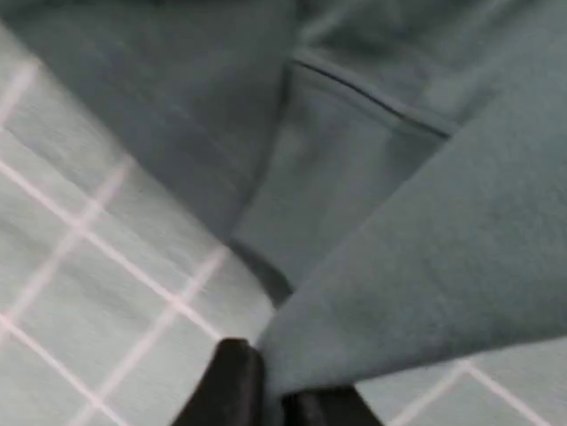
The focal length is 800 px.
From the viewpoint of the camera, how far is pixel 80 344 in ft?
0.881

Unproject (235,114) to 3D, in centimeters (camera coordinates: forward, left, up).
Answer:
(23.7, 1.4, 2.9)

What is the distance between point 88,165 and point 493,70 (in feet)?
0.405

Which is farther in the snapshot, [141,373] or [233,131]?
[141,373]

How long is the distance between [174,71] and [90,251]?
0.217 feet

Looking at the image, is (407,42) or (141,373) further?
(141,373)

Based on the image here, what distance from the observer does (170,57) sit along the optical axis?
0.769ft

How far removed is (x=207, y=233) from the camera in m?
0.250

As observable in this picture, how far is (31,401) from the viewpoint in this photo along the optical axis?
278mm

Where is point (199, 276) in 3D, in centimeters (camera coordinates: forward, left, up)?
(25.5, 2.7, -2.0)

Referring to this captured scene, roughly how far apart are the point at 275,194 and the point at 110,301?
68 millimetres

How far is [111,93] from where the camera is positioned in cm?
24.0

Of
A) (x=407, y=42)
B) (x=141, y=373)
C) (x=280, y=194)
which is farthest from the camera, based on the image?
(x=141, y=373)

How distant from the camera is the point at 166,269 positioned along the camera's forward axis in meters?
0.256

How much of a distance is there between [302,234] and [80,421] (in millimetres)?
108

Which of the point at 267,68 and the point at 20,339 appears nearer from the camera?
the point at 267,68

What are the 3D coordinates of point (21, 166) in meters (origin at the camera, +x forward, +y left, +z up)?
(0.250, 0.083, 0.015)

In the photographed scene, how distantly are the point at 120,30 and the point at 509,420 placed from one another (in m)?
0.171

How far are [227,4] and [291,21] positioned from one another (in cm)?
1.9

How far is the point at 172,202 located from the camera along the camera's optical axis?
24.9cm

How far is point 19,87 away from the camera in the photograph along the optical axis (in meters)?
0.242

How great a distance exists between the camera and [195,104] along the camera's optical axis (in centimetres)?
23.8

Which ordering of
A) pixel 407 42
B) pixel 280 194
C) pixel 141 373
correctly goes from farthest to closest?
pixel 141 373 → pixel 280 194 → pixel 407 42
